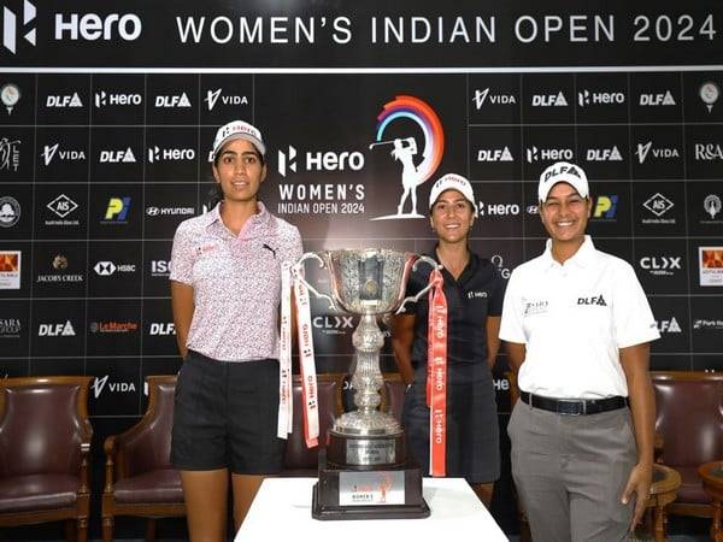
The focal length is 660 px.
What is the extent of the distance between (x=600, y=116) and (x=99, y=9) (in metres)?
2.96

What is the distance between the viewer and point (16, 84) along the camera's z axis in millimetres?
3752

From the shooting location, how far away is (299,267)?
61.9 inches

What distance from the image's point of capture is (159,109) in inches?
148

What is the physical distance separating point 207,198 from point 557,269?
2.39 meters

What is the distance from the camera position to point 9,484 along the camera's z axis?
303 cm

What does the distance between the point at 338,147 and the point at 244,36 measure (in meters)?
0.84

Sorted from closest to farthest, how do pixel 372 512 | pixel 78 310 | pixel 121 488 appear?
pixel 372 512 < pixel 121 488 < pixel 78 310

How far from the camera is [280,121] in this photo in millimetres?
3768

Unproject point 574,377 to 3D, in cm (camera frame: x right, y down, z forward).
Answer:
(57, 28, 175)

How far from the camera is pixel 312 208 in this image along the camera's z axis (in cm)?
377

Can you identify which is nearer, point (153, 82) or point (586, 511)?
point (586, 511)

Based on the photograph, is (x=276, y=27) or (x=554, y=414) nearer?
(x=554, y=414)

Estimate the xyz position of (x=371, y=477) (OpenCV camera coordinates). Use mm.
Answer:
(21, 422, 1341)

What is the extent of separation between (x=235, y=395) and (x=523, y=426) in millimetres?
826

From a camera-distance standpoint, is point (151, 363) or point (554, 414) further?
point (151, 363)

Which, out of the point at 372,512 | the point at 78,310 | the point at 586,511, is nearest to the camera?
the point at 372,512

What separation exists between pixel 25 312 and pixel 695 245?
3.81 metres

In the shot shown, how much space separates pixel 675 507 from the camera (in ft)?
9.71

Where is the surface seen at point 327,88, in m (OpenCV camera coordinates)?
(-0.20, -1.05, 3.78)

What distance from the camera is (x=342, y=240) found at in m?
3.77

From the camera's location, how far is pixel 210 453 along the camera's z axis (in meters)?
1.91

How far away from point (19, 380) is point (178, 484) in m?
1.13
